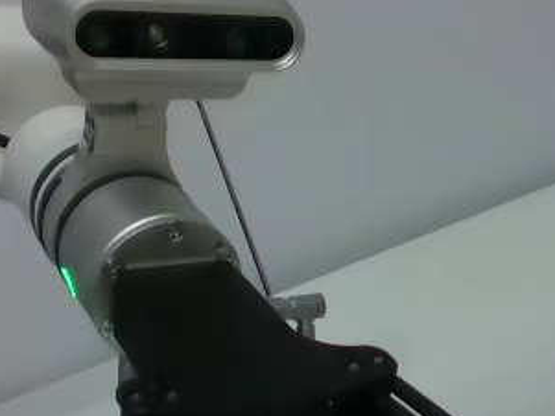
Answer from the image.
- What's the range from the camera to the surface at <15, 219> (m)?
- Around 0.809 metres.
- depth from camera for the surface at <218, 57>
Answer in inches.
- Around 14.8 inches.
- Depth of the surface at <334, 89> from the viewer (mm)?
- Around 861 millimetres.
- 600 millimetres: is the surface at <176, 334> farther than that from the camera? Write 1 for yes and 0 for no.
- 0
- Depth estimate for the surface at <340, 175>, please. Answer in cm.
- Around 87.5 centimetres.
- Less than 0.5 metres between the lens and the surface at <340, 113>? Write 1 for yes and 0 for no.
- 0
